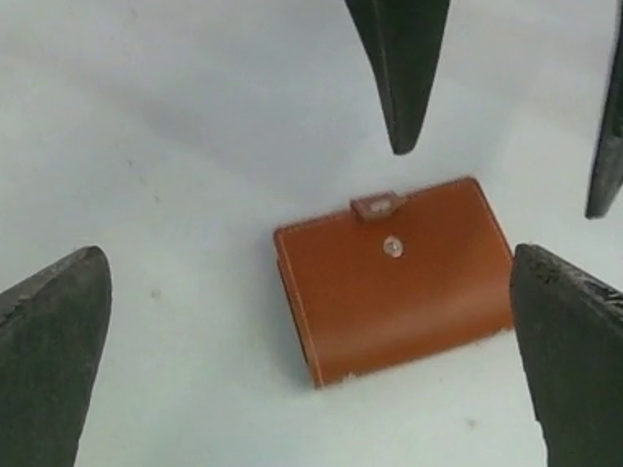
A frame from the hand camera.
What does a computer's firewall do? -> It filters network traffic to block unwanted connections.
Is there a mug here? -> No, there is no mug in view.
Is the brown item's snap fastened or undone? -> Undone
open gripper how much for the card holder near x=392, y=281? -> I'd estimate 104 mm.
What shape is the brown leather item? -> It is roughly rectangular.
